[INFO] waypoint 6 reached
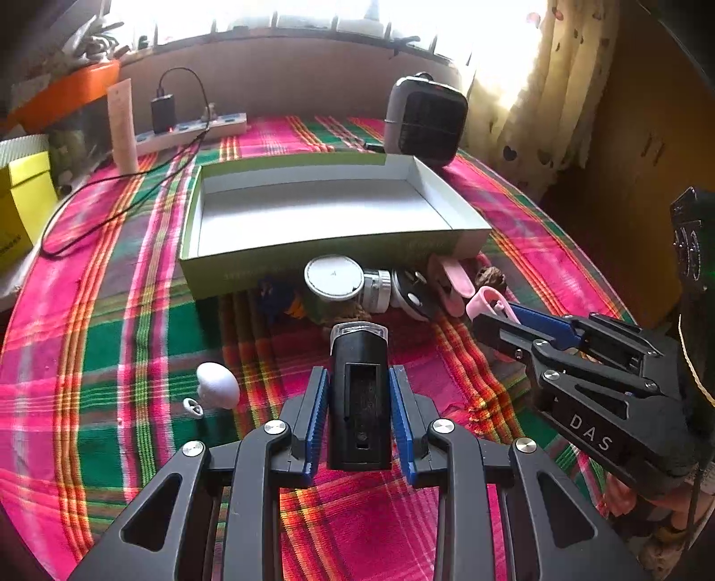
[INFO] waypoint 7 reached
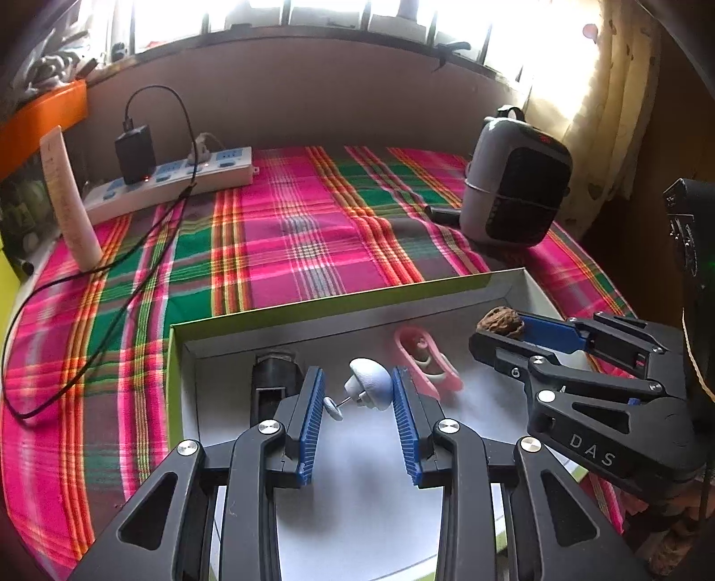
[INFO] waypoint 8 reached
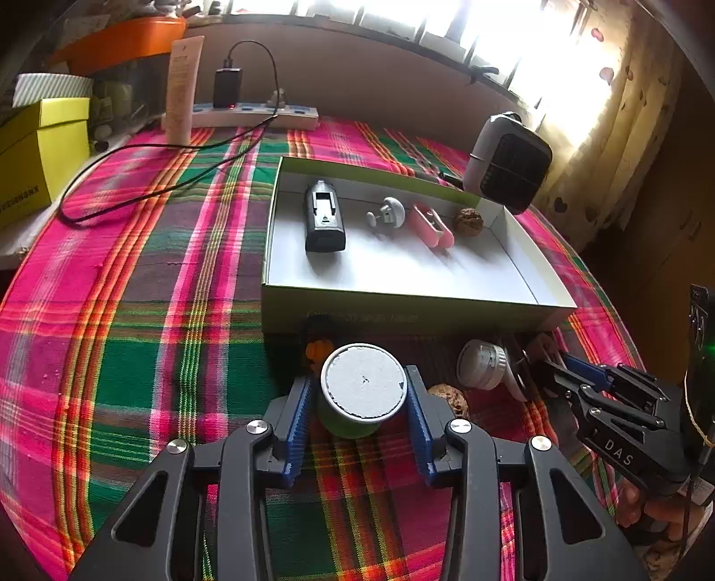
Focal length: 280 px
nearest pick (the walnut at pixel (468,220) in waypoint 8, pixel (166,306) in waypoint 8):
Pixel (166,306) in waypoint 8
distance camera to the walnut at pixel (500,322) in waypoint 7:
5.6 inches
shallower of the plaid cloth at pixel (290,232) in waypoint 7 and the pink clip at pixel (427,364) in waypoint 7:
The pink clip
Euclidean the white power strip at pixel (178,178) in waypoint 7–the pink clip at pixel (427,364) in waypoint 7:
12.4 inches
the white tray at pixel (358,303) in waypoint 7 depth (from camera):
6.0 inches
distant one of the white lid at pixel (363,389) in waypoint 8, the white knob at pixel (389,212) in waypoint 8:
The white knob
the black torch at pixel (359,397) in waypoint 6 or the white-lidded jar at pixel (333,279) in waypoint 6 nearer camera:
The black torch
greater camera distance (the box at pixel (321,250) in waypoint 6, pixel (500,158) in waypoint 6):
Pixel (500,158) in waypoint 6
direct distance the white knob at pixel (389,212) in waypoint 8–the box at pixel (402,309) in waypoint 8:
4.2 inches
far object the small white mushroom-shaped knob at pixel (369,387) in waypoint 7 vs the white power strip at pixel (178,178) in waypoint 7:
The white power strip
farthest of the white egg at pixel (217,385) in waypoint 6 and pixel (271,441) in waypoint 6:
The white egg at pixel (217,385) in waypoint 6
